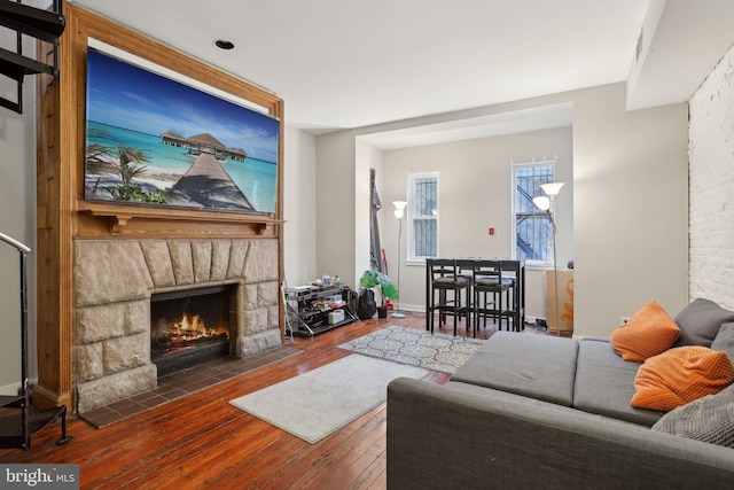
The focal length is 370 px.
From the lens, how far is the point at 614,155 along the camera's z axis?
153 inches

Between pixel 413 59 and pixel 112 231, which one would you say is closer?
pixel 112 231

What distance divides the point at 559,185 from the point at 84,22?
4.69m

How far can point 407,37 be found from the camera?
118 inches

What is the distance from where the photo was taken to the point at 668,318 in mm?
2375

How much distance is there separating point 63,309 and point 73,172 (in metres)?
0.94

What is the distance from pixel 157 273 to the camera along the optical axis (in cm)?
306

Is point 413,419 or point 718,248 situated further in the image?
point 718,248

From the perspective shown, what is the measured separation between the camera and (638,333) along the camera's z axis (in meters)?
2.35

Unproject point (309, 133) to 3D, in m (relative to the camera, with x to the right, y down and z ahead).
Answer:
(-0.89, -1.71, 5.68)

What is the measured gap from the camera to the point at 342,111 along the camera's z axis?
4.76m

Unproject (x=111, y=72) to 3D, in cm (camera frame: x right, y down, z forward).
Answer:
(-185, -125, 268)

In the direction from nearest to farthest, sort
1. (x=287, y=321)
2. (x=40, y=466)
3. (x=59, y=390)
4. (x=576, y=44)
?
(x=40, y=466)
(x=59, y=390)
(x=576, y=44)
(x=287, y=321)

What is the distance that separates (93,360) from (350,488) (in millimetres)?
2068

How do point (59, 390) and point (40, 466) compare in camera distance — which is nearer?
point (40, 466)

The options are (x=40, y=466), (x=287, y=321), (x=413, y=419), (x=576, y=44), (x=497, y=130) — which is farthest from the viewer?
(x=497, y=130)

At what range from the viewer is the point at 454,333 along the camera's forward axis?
4.66 m

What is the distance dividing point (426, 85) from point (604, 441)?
3.67 metres

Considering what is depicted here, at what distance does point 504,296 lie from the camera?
5.61 metres

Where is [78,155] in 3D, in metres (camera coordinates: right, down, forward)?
(-2.03, -0.63, 2.60)

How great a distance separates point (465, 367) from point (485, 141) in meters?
4.41

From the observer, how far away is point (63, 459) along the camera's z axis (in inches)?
79.9

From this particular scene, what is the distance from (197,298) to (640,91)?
15.0ft
